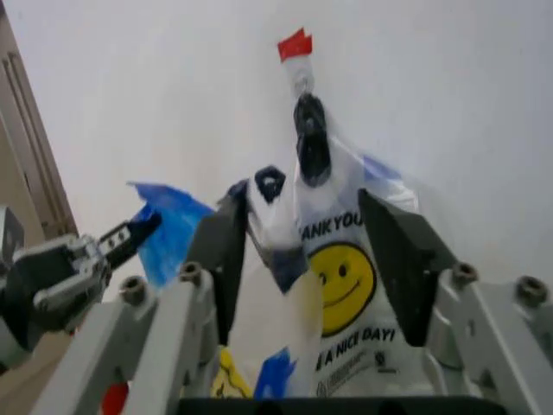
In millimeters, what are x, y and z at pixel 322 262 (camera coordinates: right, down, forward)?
(79, 64, 456)

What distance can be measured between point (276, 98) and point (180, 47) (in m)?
0.220

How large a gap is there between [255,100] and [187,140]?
0.173 metres

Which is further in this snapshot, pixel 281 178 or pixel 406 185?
pixel 281 178

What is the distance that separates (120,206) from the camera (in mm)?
730

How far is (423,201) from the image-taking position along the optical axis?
0.426 m

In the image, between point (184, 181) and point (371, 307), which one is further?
point (184, 181)

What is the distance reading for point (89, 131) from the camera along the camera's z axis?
72.3 cm

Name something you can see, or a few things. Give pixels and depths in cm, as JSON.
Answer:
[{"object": "bag", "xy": [346, 281], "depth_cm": 46.7}]

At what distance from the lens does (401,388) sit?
0.474 meters

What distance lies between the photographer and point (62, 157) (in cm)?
80.0

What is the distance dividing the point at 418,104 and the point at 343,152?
4.60 inches

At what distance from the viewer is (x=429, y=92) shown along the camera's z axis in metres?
0.394

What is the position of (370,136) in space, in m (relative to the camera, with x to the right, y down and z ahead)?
(0.151, -0.086, 0.440)

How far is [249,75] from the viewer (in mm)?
505

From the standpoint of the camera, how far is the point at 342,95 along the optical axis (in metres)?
0.445

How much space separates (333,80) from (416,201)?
0.613 feet
